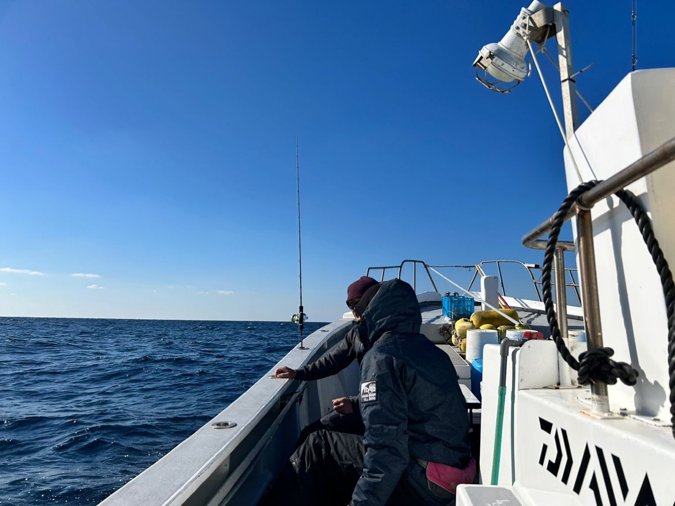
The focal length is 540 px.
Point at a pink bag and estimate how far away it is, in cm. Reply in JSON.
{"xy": [448, 477], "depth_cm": 192.5}
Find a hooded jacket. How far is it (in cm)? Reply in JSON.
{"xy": [405, 398], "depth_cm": 189.8}
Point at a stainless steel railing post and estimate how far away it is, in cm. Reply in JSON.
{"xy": [590, 303], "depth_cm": 138.3}
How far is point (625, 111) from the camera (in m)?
1.358
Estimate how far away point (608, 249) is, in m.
1.423
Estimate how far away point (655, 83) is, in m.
1.339
